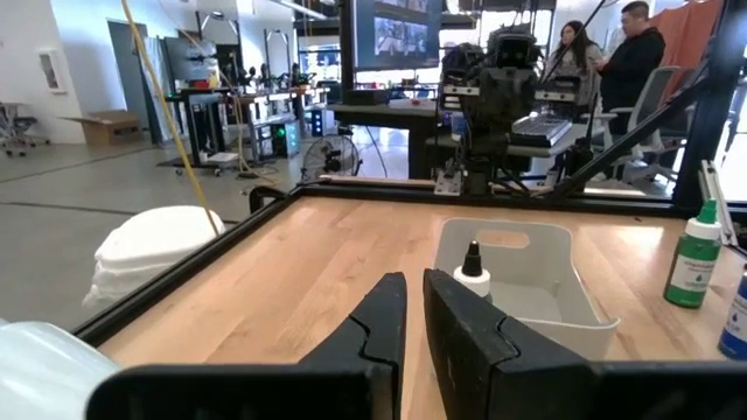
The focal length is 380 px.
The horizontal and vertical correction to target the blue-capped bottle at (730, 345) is 31 centimetres right and 17 centimetres down.
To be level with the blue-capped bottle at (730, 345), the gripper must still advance 18 centimetres.
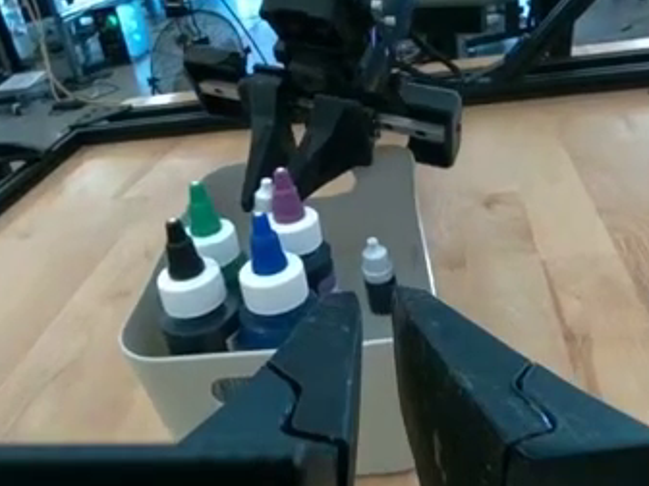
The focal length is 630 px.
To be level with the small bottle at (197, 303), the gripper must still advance 14 centimetres.
